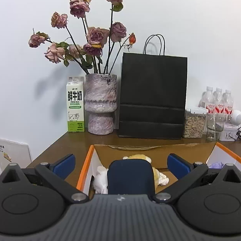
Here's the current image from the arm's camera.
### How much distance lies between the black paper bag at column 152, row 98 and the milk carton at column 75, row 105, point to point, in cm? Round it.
roughly 31cm

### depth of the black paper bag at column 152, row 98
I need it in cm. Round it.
roughly 53cm

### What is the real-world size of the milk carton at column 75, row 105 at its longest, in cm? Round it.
roughly 23cm

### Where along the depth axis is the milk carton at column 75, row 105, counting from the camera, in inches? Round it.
roughly 23in

